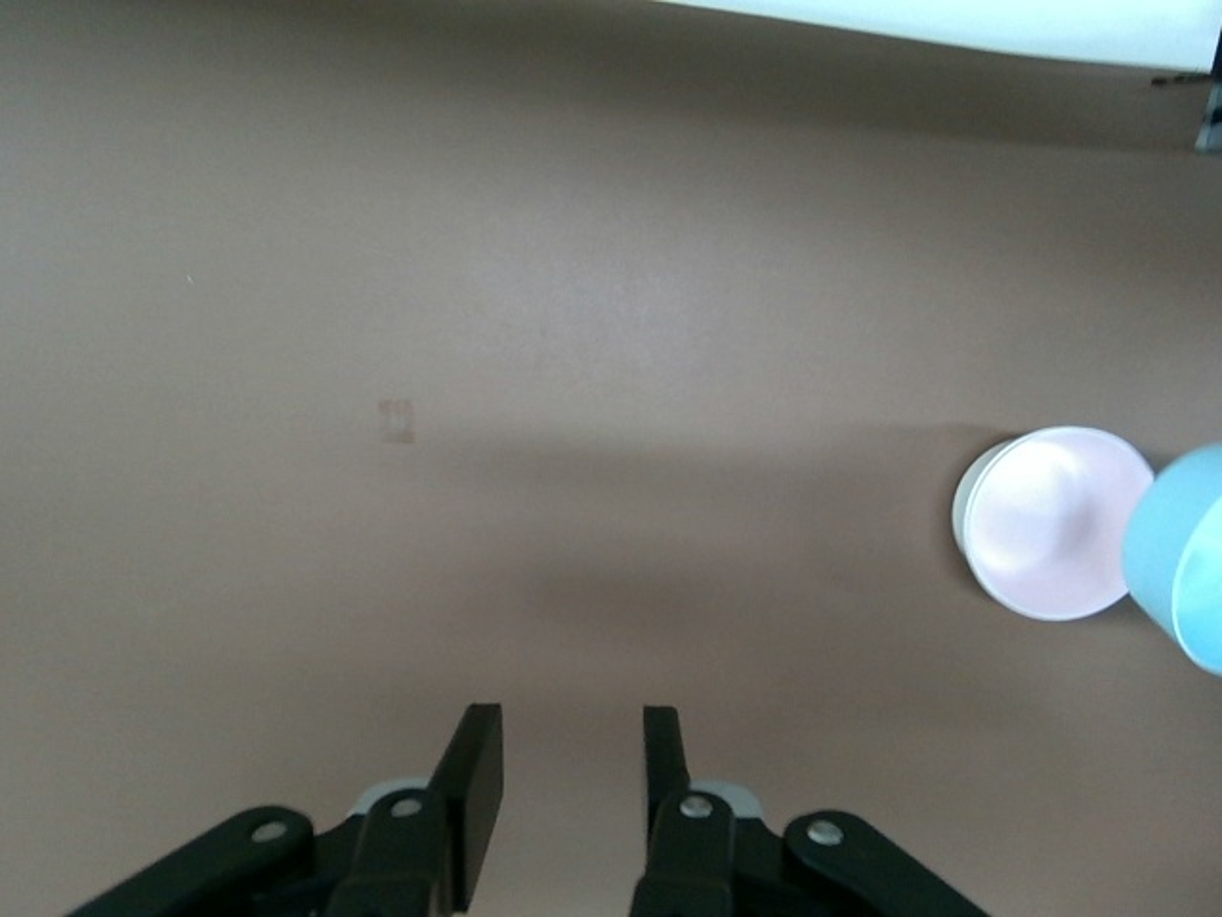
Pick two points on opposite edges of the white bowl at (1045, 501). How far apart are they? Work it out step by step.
Real span ≈ 12.3 cm
Opposite edges: (1023, 613), (1068, 426)
Apparent span = sqrt((1068 - 1023)^2 + (613 - 426)^2) = 192 px
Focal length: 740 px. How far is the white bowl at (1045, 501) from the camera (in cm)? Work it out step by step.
Depth = focal length * real span / apparent span = 740 * 12.3 / 192 = 47.4 cm
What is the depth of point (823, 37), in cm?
45.8
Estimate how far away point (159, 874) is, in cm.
9.8
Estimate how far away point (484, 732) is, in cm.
14.5
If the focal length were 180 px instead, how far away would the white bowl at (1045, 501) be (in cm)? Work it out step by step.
Depth = focal length * real span / apparent span = 180 * 12.3 / 192 = 11.5 cm
